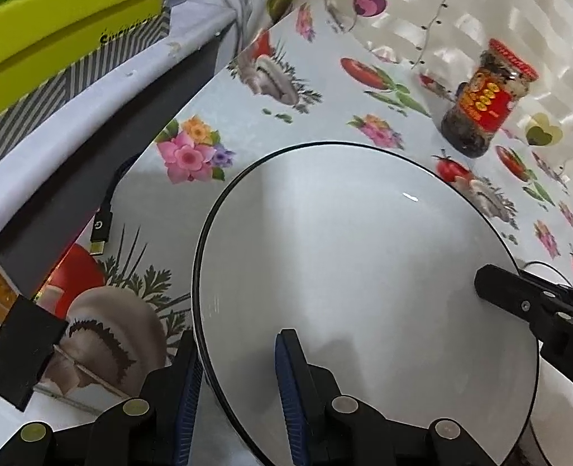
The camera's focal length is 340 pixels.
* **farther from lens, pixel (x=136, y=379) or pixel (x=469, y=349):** pixel (x=469, y=349)
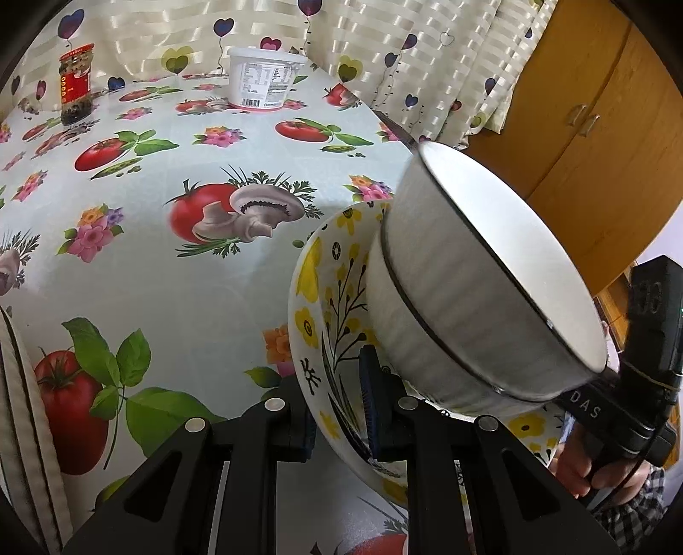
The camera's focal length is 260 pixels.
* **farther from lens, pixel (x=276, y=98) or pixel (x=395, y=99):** pixel (x=395, y=99)
